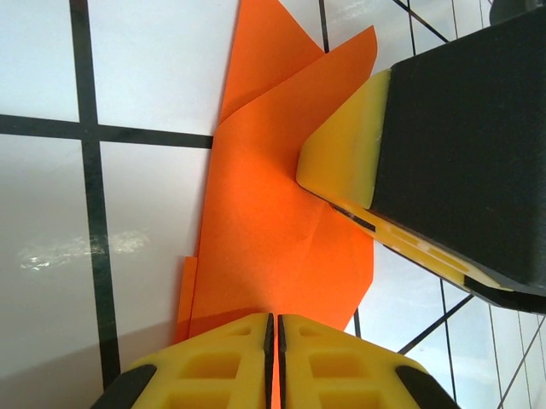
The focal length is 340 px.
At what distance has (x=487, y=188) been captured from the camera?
0.067 m

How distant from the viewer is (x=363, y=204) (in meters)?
0.079

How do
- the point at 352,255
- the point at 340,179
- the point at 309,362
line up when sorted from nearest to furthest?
the point at 309,362
the point at 340,179
the point at 352,255

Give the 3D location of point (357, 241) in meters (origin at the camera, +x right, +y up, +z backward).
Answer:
(0.038, -0.015, -0.148)

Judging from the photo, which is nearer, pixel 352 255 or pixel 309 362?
pixel 309 362

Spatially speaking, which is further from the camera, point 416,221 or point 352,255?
point 352,255

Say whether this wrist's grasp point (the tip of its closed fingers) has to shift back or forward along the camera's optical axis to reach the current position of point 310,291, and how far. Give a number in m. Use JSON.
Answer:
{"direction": "forward", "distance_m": 0.030}

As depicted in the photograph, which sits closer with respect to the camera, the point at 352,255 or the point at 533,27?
the point at 533,27

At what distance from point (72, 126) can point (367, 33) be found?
0.142 m

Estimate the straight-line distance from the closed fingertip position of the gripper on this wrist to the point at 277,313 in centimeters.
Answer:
1.7

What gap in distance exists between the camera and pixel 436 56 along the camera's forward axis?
7.8 centimetres

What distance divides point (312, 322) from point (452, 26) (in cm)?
30.4

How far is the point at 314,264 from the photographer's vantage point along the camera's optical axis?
127 mm

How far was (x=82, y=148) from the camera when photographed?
0.250 ft

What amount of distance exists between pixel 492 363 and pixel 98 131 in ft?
1.078

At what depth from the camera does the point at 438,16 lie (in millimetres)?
261

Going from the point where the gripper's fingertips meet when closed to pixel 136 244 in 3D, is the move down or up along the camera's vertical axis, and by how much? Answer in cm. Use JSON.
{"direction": "up", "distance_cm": 2.5}

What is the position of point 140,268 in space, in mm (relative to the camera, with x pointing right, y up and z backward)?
(-32, -15, -83)

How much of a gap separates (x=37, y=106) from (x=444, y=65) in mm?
90

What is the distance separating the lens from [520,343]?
346 mm

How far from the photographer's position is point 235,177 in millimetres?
103

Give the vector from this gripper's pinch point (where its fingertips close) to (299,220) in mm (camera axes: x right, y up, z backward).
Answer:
(8, 29, -25)

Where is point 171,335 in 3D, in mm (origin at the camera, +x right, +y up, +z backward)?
(-26, -33, -87)

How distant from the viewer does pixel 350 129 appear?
0.088 m

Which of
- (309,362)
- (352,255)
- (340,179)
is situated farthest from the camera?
(352,255)

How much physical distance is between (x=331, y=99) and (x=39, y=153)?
10.4cm

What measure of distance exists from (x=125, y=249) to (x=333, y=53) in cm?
11.6
